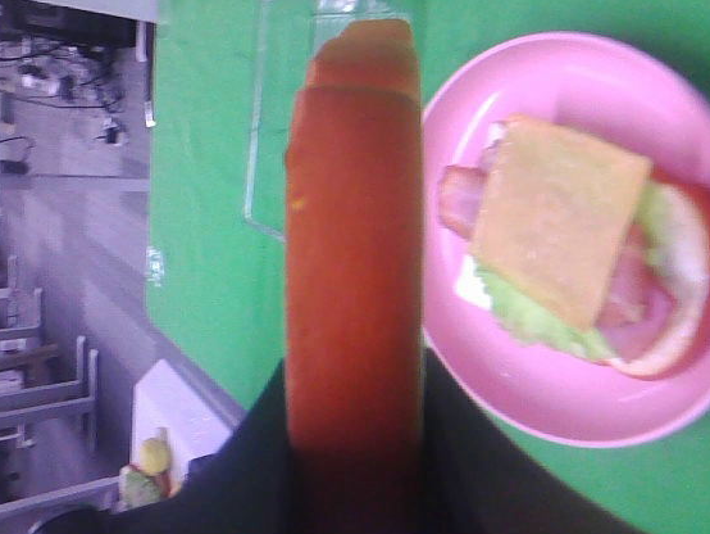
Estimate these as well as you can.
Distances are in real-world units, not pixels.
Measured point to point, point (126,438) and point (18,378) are 1.11m apart.
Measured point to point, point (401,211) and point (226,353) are 0.60m apart.
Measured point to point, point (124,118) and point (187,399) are 1.57m apart.
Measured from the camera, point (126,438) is 2.71m away.
